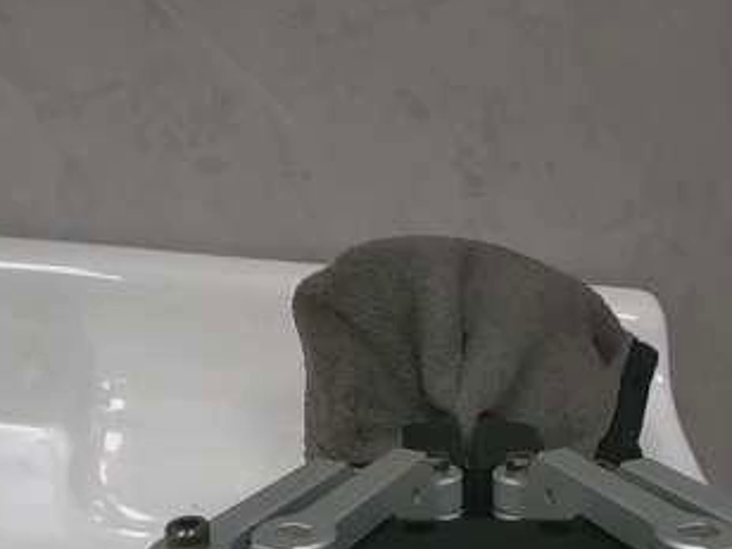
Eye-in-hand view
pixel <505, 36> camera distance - 32 cm
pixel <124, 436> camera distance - 33 cm
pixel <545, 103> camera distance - 33 cm
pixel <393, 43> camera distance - 32 cm
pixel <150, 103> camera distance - 33 cm
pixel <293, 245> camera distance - 36 cm
